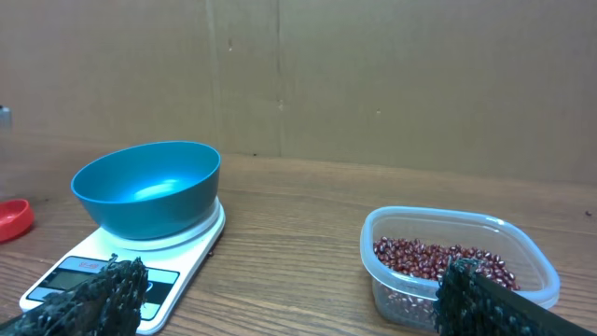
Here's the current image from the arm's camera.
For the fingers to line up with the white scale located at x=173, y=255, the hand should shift 140 mm left.
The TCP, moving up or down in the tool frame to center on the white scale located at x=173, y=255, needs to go 161 mm down.
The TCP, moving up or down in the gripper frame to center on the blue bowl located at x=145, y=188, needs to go 137 mm down.
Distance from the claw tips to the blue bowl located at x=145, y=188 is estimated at 401 mm.
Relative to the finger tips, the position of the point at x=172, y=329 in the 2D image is lower.
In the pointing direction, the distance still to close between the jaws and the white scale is 196 mm.
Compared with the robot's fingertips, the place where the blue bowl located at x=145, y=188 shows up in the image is higher.
